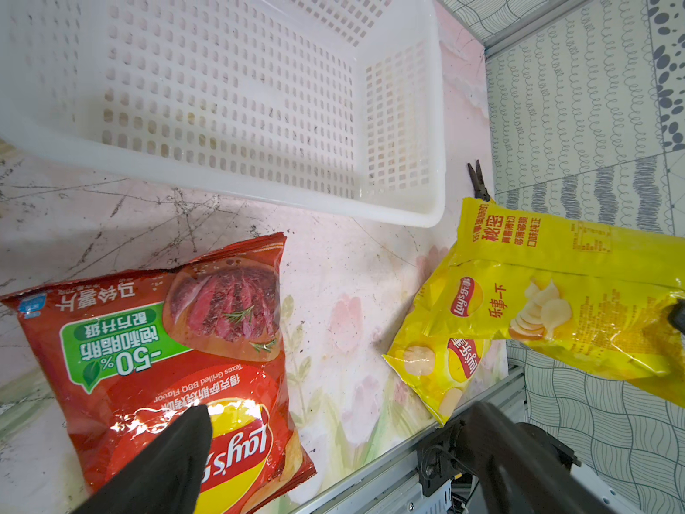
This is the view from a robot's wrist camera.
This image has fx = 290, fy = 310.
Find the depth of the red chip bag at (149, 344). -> Approx. 17.9 cm
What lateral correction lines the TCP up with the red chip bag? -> Left by 11.7 cm
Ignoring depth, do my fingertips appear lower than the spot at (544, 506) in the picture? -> No
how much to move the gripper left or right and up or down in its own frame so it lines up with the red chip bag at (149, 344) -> Left by 11.7 cm, down by 3.8 cm
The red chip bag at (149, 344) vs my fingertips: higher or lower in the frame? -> Higher
